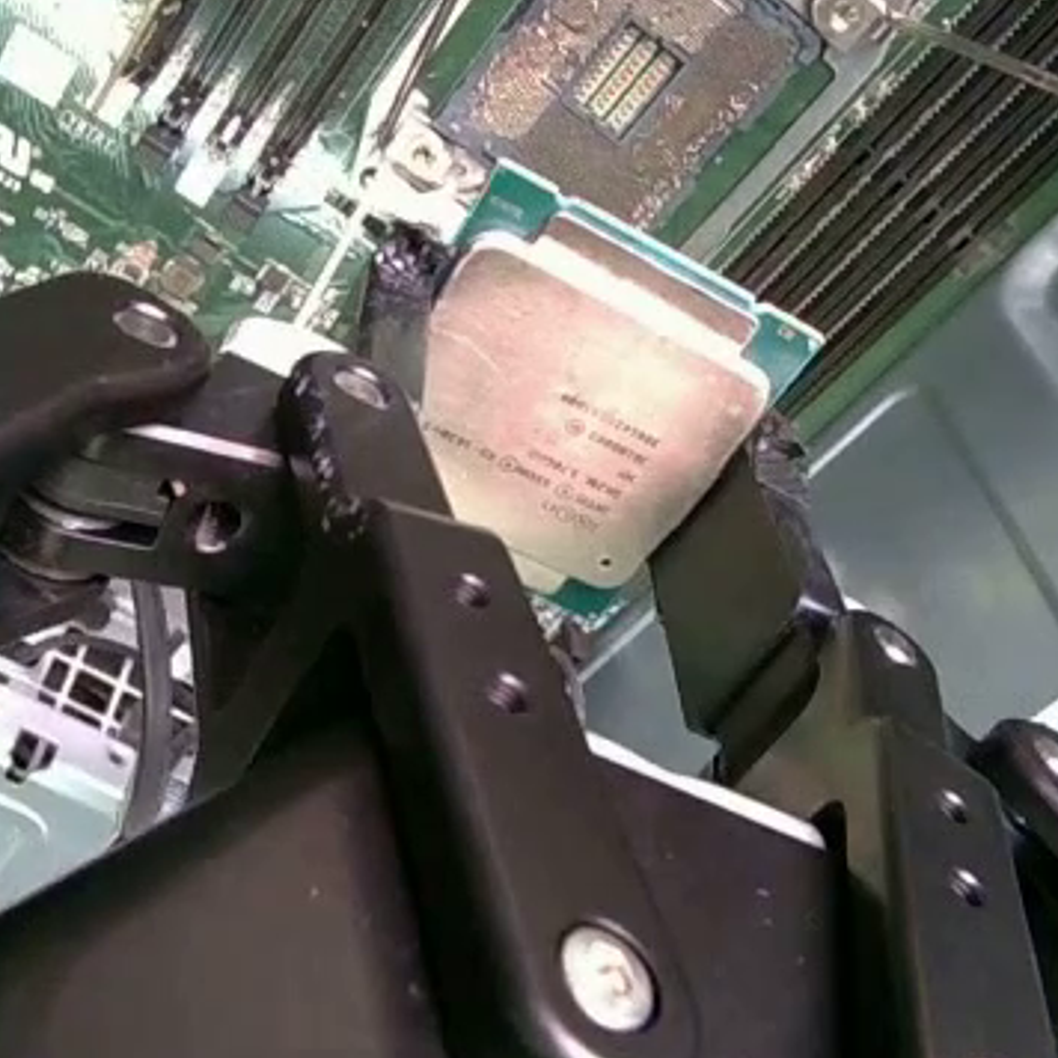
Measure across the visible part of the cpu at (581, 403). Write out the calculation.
Physical span ~ 4.2 cm
Edges: (429, 316), (715, 481)
Span in the image = sqrt((715 - 429)**2 + (481 - 316)**2) = 330 px
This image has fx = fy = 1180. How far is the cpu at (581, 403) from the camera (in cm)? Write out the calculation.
Depth = focal length * physical span / span in the image = 1180 * 4.2 / 330 = 15.0 cm
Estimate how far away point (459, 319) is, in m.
0.14
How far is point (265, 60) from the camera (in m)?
0.23
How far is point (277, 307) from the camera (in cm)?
26.2
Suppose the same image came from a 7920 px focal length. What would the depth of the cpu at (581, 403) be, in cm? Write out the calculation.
Depth = focal length * physical span / span in the image = 7920 * 4.2 / 330 = 100.8 cm
